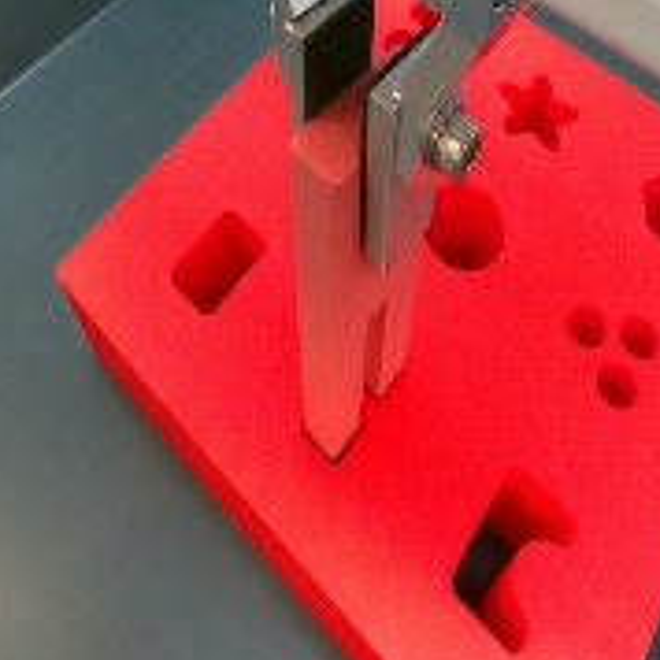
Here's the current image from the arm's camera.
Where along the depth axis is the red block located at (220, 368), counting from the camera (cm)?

Approx. 21.1cm

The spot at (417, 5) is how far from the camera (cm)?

Approx. 29.4cm

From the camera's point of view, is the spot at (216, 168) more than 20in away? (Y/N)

N

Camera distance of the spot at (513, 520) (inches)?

Approx. 8.7in

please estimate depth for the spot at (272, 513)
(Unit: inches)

Approx. 7.5in

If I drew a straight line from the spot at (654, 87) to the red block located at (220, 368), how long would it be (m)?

Approx. 0.301m

